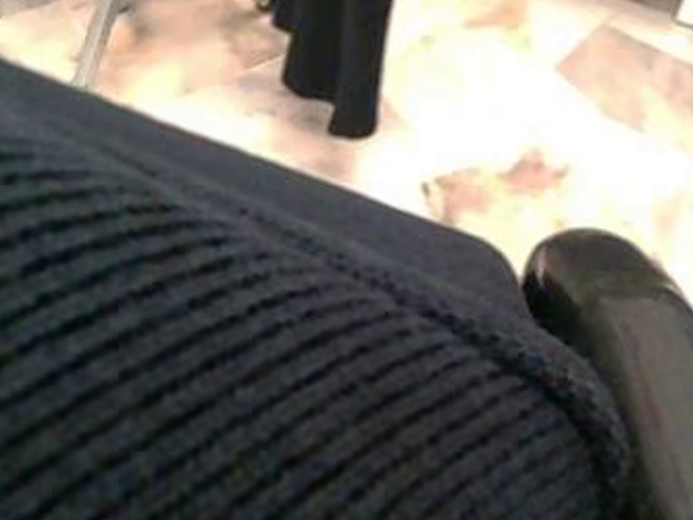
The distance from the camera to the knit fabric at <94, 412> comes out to 6.5 centimetres.
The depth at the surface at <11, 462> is 6.1 centimetres.
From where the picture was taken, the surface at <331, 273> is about 6.4 centimetres away.
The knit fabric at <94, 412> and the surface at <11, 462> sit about 0.7 centimetres from each other.
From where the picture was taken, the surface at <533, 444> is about 6.0 centimetres away.
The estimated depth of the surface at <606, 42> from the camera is 143.5 centimetres.
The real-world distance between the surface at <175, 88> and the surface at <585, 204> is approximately 61.5 centimetres.
